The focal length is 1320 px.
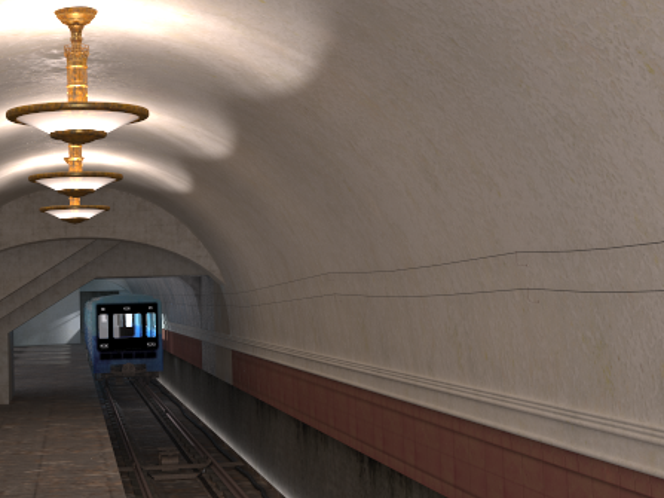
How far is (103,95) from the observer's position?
516 inches

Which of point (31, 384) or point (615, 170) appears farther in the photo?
point (31, 384)

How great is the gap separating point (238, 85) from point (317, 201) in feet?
7.42

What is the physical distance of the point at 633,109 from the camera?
5932mm

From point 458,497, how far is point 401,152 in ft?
9.32

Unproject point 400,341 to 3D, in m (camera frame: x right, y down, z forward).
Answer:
(0.61, 0.82, 11.91)

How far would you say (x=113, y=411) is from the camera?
3400 cm

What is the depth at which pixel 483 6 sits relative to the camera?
6.37 metres

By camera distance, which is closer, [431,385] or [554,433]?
[554,433]

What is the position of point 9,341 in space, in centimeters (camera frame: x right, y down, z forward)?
(-646, 185, 2613)

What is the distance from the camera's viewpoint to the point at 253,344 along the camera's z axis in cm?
2147

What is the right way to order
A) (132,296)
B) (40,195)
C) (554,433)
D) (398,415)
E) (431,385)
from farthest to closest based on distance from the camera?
1. (132,296)
2. (40,195)
3. (398,415)
4. (431,385)
5. (554,433)

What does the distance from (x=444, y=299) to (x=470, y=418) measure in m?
0.95

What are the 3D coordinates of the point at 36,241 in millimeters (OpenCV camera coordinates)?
(-5283, -131, 23283)

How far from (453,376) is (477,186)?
7.84 feet

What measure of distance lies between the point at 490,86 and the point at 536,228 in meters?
1.07

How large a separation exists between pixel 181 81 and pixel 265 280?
25.0 ft

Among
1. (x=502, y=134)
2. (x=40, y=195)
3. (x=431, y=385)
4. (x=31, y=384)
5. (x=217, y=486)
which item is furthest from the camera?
(x=31, y=384)

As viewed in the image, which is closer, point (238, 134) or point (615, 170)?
point (615, 170)

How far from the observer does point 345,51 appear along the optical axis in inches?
331

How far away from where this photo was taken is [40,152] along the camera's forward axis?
17489 mm

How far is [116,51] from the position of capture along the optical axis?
10749 mm

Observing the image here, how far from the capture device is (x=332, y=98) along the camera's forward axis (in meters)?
9.64
